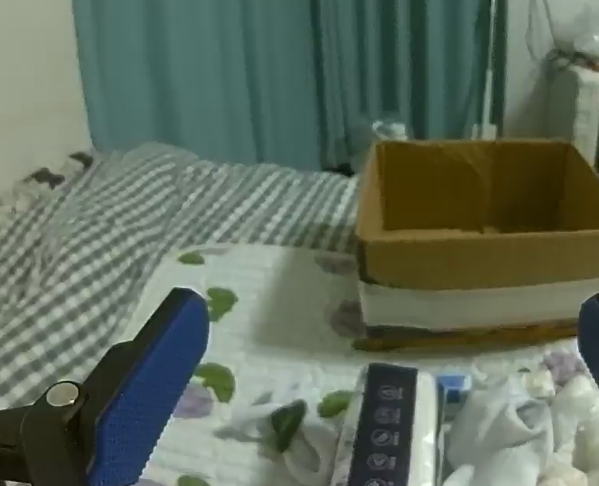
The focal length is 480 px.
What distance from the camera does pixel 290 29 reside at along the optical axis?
6.040 feet

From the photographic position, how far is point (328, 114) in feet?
7.39

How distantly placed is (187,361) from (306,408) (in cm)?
23.0

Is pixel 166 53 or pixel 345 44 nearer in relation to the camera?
pixel 166 53

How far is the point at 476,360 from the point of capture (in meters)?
0.37

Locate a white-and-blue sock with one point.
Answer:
(498,464)

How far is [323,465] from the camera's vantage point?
293mm

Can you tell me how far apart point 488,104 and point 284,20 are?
0.98 meters

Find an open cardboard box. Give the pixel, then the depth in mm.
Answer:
[494, 254], 315 mm

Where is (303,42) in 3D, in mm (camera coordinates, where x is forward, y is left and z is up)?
(2002, 2, 882)

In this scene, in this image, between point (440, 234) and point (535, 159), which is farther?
point (440, 234)

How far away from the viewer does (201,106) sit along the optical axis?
4.238 feet

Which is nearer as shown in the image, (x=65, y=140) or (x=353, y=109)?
(x=65, y=140)

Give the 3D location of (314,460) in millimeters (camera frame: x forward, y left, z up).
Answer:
(296, -5, -146)

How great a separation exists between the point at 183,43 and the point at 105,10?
1.020ft

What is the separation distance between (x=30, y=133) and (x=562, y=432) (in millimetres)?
797

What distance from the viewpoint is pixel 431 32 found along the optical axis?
1.97 metres

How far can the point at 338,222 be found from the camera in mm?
544

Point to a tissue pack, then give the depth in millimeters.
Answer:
[390,476], 208 millimeters

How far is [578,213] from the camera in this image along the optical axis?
41.4 centimetres
